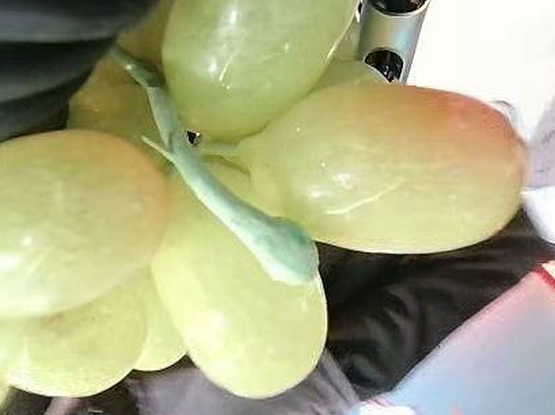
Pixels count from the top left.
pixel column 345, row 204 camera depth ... 6.7cm
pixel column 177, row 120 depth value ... 7.5cm
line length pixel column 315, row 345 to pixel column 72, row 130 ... 5.6cm
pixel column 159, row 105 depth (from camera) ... 7.5cm
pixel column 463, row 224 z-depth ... 6.9cm
